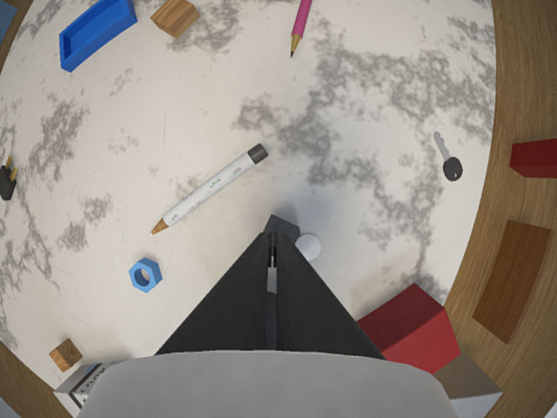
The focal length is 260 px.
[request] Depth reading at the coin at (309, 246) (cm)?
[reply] 19.8 centimetres
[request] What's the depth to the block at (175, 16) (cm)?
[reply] 16.4 centimetres
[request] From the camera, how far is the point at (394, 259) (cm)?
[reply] 19.9 centimetres
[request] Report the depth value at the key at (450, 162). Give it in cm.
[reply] 18.6 centimetres
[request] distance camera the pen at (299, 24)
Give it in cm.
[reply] 17.3 centimetres
